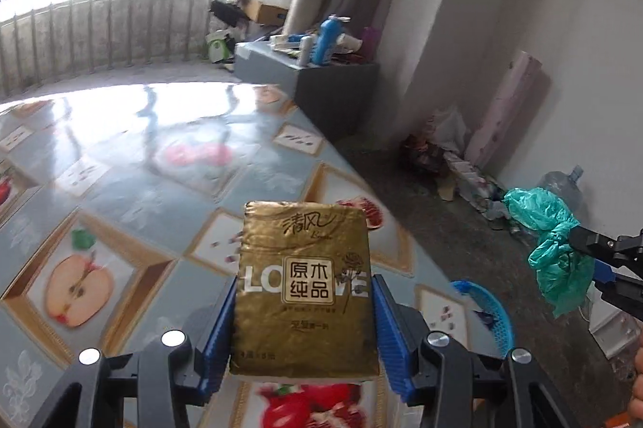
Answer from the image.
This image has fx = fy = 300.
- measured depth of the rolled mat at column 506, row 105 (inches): 43.7
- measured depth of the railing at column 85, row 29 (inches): 51.1
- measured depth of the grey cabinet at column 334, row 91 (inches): 42.8
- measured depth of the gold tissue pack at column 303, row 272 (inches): 4.4
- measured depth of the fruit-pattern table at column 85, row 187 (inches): 10.0
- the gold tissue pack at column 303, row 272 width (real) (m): 0.051
